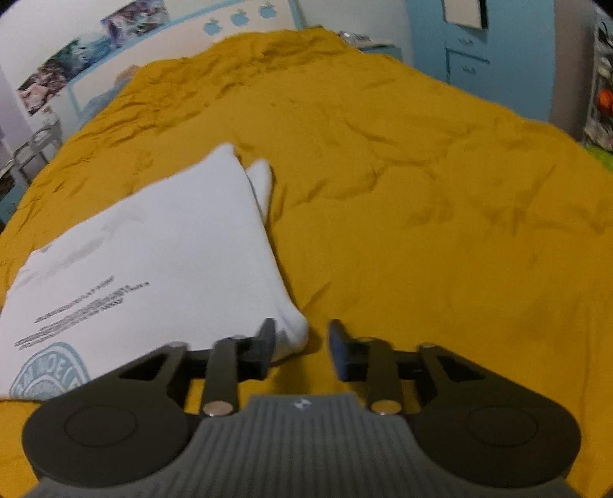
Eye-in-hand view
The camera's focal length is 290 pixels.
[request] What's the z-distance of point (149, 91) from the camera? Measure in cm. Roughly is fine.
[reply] Approximately 108 centimetres.
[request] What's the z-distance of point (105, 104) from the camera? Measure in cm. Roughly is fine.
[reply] Approximately 109 centimetres.
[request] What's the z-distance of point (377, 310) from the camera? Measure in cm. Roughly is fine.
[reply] Approximately 16 centimetres.
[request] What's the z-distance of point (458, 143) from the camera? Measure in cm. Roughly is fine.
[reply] Approximately 28 centimetres.
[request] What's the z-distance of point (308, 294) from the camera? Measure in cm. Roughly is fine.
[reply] Approximately 18 centimetres.
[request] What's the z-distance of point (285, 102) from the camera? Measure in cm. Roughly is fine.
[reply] Approximately 52 centimetres.
